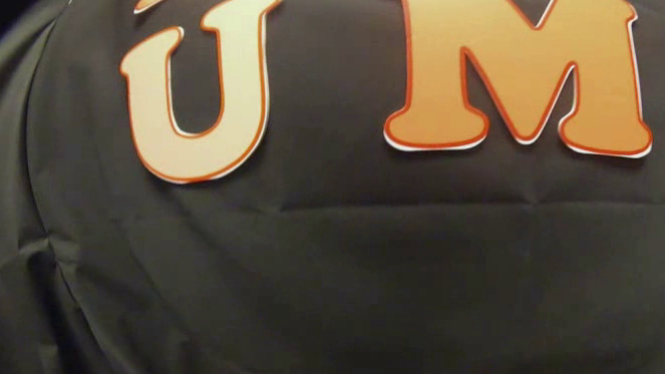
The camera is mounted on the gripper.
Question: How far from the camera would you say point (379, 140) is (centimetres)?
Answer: 38.2 centimetres.

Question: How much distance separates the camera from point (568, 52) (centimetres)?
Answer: 29.4 centimetres.

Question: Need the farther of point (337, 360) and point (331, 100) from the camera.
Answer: Point (337, 360).

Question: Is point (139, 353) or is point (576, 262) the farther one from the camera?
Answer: Point (139, 353).

